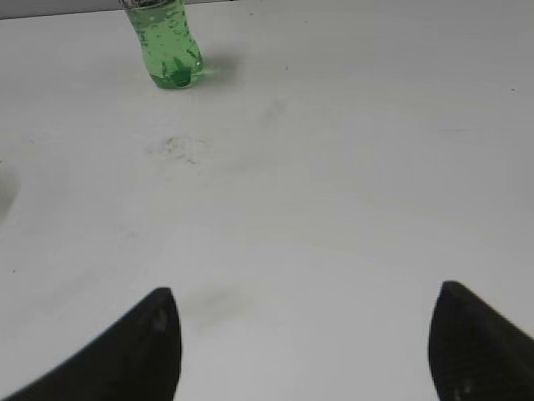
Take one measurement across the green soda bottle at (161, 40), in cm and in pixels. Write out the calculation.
Real size ≈ 5.1 cm
Endpoints: (141, 47), (190, 32)
Apparent size = √((190 − 141)² + (47 − 32)²) = 51 px
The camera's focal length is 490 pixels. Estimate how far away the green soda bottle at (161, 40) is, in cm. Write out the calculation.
Distance from the camera = focal length × real size / apparent size = 490 × 5.1 / 51 = 49.0 cm
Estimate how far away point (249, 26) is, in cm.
59.6
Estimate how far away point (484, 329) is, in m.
0.096
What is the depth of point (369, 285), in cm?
38.3
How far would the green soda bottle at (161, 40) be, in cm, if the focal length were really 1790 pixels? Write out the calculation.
Distance from the camera = focal length × real size / apparent size = 1790 × 5.1 / 51 = 179.0 cm
